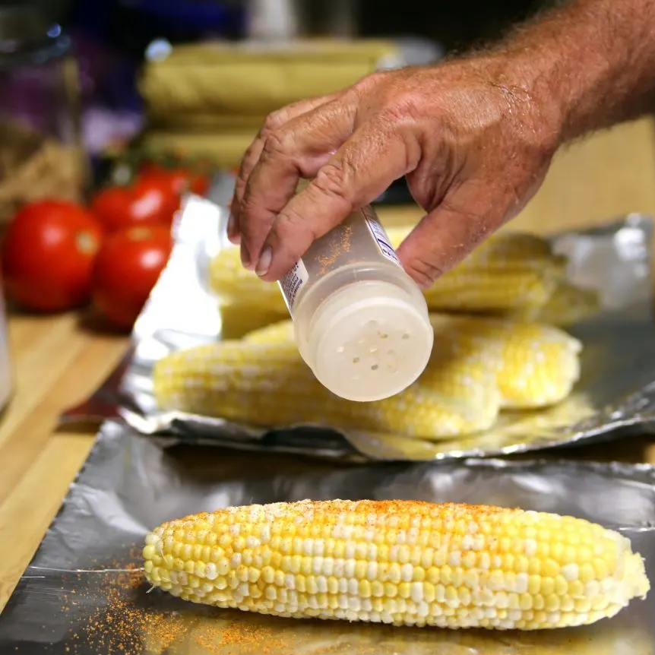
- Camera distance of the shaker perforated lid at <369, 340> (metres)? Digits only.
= 0.547
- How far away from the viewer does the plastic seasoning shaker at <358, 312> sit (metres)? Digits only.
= 0.535
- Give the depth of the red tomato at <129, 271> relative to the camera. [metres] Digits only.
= 0.771
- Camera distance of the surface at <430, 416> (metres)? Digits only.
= 0.651
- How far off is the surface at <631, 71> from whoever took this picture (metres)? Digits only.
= 0.649
